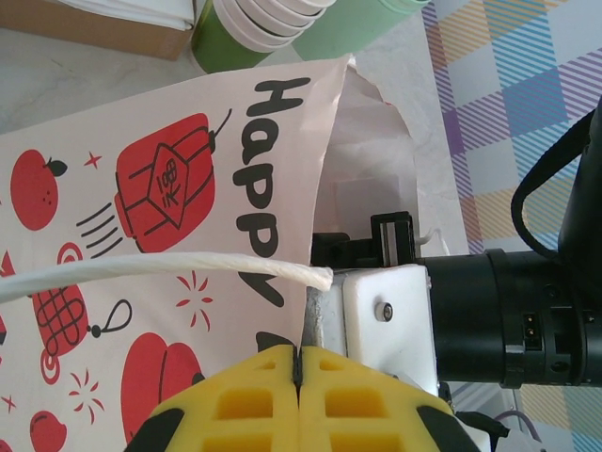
1. How far would I have to move to get from the spot at pixel x=367, y=180 to the spot at pixel x=250, y=403 in a straight line?
(A) 22.0 cm
(B) 67.2 cm
(C) 12.6 cm
(D) 38.4 cm
C
2. Judge whether the spot at pixel x=534, y=287 lies more than 30 cm away from the camera.
(A) No
(B) Yes
A
3. What's the depth of the spot at pixel x=473, y=397 in this frame?
(A) 17.7 cm
(B) 33.2 cm
(C) 62.2 cm
(D) 116.3 cm
C
4. distance from camera to the spot at pixel x=406, y=392?
(A) 3.1 cm
(B) 6.6 cm
(C) 13.9 cm
B
5. What's the depth of the spot at pixel x=425, y=129 in this frame?
(A) 111.5 cm
(B) 63.7 cm
B
6. For this image, is the spot at pixel x=199, y=347 less than 5.3 cm away from the camera?
(A) Yes
(B) No
B
